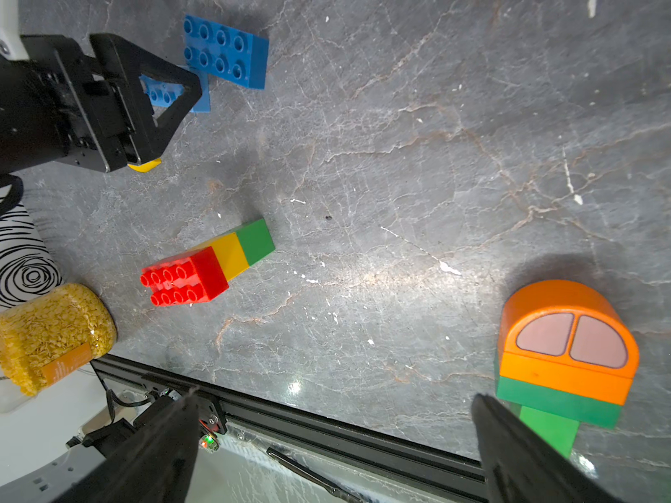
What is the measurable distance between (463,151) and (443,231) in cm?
5.2

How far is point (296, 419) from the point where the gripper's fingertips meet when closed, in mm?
312

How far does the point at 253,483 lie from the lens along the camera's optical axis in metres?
0.49

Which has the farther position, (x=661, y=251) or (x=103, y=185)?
(x=103, y=185)

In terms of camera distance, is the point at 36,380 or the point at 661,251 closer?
the point at 661,251

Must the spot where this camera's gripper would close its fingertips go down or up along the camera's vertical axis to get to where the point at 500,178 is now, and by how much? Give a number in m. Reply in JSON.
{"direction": "up", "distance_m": 0.094}

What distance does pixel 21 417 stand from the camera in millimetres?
550

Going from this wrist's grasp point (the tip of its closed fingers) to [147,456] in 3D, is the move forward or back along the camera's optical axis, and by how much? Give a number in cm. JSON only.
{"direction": "back", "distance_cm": 2.6}

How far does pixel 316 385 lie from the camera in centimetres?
32.9

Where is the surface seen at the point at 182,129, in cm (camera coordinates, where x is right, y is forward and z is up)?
(-14.9, 27.7, 11.2)

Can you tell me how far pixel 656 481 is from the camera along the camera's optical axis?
0.20 metres

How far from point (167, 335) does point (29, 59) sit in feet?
1.22

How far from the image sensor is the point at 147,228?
0.36 meters

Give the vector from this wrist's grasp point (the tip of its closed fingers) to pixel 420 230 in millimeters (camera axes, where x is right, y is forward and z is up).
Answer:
(63, 117, 65)

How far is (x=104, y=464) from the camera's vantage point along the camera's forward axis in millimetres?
66

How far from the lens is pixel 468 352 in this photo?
9.09 inches

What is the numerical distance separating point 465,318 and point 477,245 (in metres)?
0.06

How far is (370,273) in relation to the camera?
0.800 ft

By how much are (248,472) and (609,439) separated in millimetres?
500

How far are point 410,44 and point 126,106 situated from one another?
0.583 ft

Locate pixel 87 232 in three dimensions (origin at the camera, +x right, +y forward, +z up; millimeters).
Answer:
(-379, 433, 28)

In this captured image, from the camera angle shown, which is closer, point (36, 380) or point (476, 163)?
point (476, 163)

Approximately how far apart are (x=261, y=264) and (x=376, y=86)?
0.622 ft

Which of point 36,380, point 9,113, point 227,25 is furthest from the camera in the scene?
point 36,380

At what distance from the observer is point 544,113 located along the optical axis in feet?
0.52

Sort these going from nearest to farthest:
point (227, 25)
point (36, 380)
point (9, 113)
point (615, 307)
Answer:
point (9, 113) → point (615, 307) → point (227, 25) → point (36, 380)

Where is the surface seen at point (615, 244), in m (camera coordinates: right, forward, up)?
(0.166, 0.165, 0.004)
